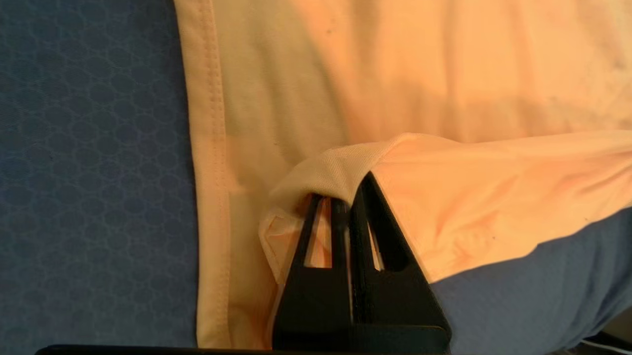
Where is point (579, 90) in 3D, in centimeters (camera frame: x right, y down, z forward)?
(23.7, -8.1, 28.7)

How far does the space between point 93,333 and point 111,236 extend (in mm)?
37

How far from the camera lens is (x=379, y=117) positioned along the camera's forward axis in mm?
172

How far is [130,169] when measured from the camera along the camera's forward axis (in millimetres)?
119

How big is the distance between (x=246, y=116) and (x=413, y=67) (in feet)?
0.32

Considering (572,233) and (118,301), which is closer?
(118,301)

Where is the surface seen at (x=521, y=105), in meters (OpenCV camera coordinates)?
(0.154, -0.058, 0.241)

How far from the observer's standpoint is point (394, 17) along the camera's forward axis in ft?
0.54

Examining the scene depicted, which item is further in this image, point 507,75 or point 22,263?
point 507,75

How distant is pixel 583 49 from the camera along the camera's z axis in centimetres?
27.3

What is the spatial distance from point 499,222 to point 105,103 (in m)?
0.25

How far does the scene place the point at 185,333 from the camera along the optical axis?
137 mm

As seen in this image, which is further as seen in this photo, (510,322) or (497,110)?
(510,322)

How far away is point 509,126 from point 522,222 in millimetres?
79

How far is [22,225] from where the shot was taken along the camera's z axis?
105mm

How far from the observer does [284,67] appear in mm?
142

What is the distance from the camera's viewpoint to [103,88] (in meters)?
0.11

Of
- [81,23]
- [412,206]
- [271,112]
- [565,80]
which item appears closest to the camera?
[81,23]

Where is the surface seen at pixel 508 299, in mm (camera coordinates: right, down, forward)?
(174, 106, 290)

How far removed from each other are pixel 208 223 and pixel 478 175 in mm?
175

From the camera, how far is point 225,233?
13.8 centimetres

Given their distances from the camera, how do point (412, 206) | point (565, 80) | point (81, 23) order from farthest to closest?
point (565, 80) > point (412, 206) > point (81, 23)

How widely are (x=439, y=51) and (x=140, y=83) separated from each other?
0.15 m
